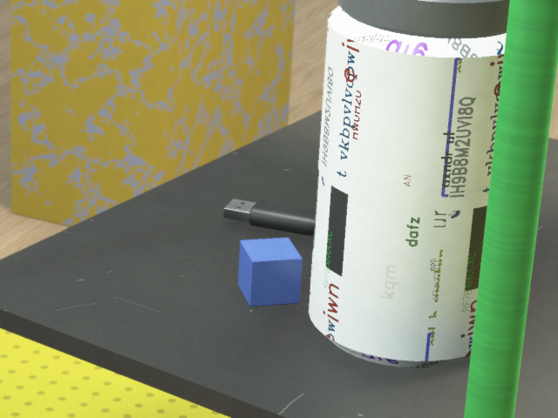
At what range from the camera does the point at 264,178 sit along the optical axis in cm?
77.5

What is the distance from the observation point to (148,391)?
963 millimetres

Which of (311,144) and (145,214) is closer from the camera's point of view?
(145,214)

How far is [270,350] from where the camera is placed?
61.8cm

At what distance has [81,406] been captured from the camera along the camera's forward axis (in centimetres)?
94.3

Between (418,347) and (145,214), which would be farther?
(145,214)

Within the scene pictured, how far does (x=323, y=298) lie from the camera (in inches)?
24.20

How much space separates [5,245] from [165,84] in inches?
16.97

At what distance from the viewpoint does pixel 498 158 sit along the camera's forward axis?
1.600ft

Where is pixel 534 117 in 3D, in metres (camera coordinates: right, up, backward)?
(0.073, 0.026, -0.479)

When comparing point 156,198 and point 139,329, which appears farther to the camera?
point 156,198

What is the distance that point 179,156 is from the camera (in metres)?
3.143

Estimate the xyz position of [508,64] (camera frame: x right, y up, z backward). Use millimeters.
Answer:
(65, 41, -477)

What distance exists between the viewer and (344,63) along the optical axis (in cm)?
57.7

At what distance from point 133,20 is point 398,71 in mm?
2466

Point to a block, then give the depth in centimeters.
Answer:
(269, 272), 64.6 centimeters

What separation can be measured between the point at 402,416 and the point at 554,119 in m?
3.426

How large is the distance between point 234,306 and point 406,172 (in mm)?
109
